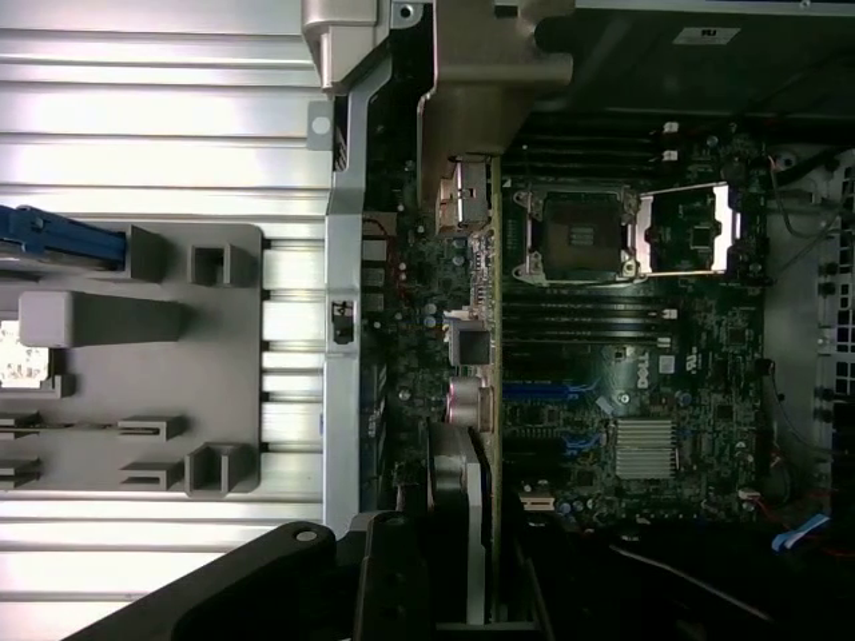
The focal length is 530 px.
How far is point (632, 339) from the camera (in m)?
0.393
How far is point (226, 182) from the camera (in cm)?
40.7
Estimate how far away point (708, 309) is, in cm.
39.6
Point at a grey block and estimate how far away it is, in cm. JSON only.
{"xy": [58, 319], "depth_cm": 26.3}
